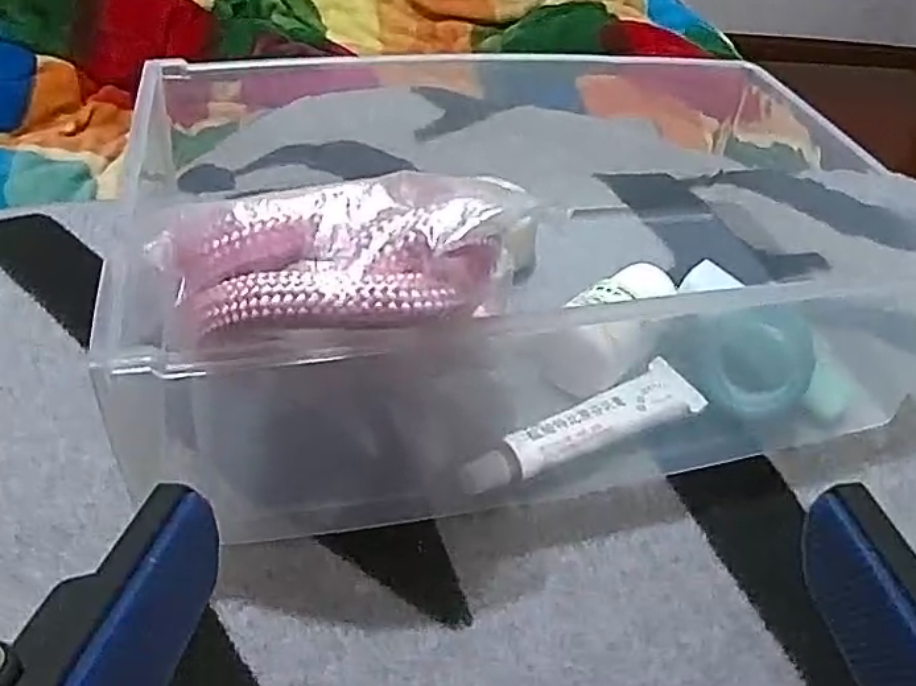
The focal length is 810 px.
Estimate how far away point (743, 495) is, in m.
0.236
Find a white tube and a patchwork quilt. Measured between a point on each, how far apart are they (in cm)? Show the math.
White tube: at (655, 396), depth ≈ 20.9 cm
Patchwork quilt: at (1, 98), depth ≈ 54.7 cm
Gap in the image plane ≈ 47.9 cm
Depth gap = 54.7 - 20.9 = 33.8 cm
Total distance = sqrt(gap in the image plane^2 + depth gap^2) = sqrt(47.9^2 + 33.8^2) = 58.6 cm
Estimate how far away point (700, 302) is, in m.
0.193
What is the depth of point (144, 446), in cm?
16.3
